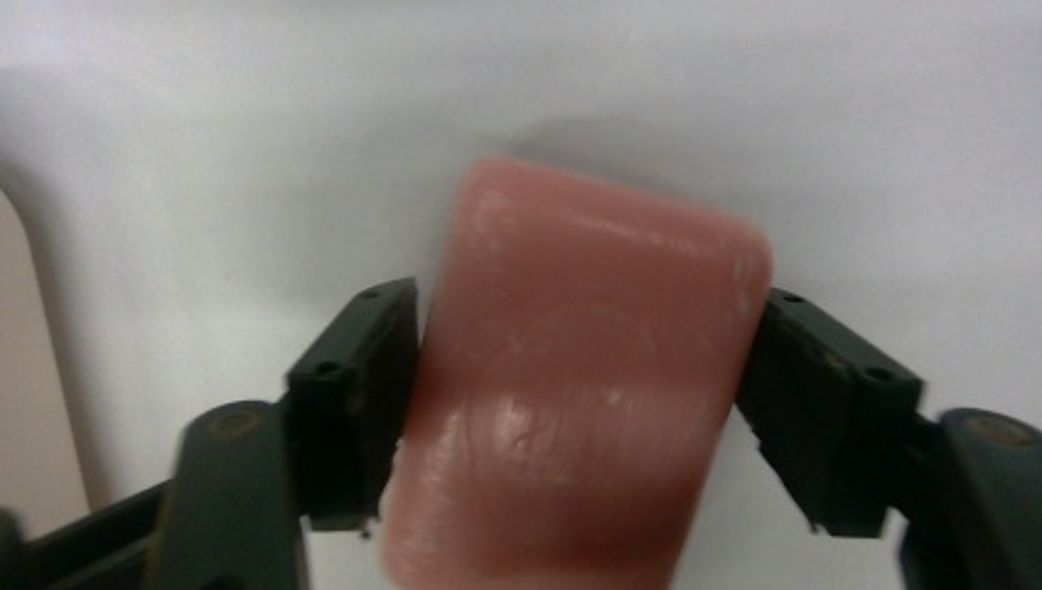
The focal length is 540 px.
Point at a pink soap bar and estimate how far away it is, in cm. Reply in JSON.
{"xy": [603, 288], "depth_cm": 7.1}
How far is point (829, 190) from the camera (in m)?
0.110
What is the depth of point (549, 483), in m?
0.075
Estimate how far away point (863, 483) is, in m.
0.065
